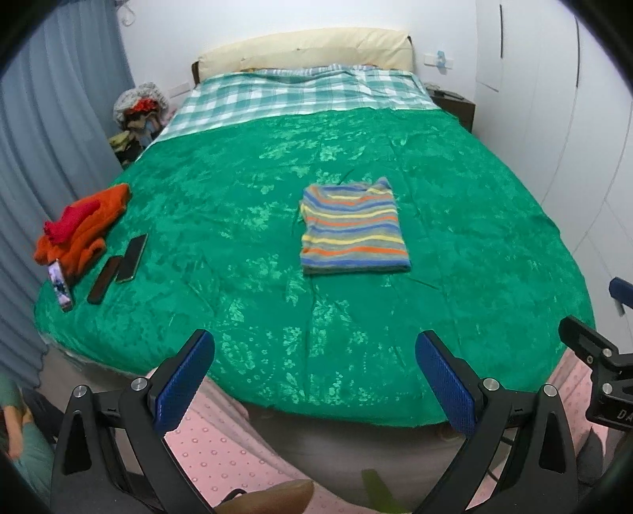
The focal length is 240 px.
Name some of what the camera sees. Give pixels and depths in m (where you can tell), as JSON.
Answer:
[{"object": "checked sheet", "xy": [300, 94], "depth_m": 1.223}, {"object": "wide bed", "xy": [316, 316], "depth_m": 0.359}, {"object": "cream pillow", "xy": [309, 49]}]

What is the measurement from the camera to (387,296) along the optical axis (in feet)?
1.210

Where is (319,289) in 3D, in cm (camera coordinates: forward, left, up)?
(39.0, -1.3, -4.4)

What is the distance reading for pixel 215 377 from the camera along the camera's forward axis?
313 millimetres

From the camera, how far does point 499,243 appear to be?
0.401 meters

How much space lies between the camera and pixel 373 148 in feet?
2.275

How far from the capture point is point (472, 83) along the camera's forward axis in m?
1.316

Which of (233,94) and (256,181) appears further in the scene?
(233,94)

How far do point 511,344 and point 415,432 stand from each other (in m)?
0.486

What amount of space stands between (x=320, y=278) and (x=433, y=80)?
210.1 cm

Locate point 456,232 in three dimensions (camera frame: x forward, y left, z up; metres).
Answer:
(0.432, -0.295, 0.060)

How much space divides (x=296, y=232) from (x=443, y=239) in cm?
29.4

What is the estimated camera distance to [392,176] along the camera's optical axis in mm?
575

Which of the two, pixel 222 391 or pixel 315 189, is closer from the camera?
pixel 222 391

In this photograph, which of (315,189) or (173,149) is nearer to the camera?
(315,189)

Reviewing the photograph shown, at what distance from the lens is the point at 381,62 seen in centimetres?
123.5

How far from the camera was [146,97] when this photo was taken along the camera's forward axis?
1426mm

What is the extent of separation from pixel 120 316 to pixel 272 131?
879mm
